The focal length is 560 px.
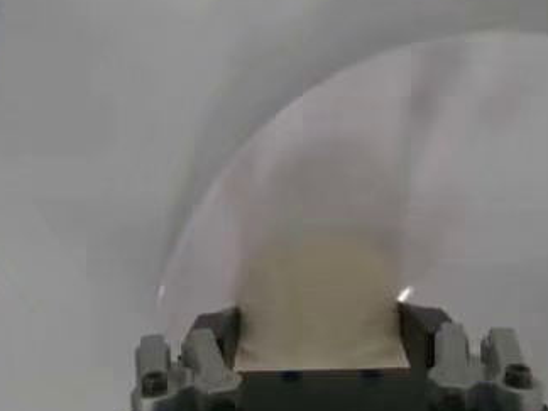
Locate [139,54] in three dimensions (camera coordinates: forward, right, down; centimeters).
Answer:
(28.0, -6.6, -7.5)

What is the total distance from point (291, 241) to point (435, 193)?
70 mm

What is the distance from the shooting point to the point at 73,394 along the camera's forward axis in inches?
11.19

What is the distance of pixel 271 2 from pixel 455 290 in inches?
6.46

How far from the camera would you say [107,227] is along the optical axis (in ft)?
0.93

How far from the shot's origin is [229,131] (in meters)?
0.28

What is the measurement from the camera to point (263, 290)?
0.834 ft

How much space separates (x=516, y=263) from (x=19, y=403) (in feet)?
0.83

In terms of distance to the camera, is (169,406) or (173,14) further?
(173,14)

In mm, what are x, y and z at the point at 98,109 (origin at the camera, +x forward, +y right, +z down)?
(283, -87, -48)

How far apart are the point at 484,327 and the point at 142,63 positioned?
0.21 m

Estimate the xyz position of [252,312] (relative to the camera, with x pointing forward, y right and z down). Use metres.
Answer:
(0.253, -0.009, 0.048)

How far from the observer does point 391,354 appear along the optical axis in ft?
0.81

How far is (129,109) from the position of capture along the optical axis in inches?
11.07

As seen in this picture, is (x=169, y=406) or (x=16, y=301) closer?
(x=169, y=406)

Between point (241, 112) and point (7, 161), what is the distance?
0.12m

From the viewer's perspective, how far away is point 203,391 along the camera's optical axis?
6.01 inches

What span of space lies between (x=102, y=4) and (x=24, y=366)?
18.6 cm

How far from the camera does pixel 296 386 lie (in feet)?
0.53

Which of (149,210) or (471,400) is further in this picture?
(149,210)

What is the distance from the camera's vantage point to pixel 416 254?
256mm
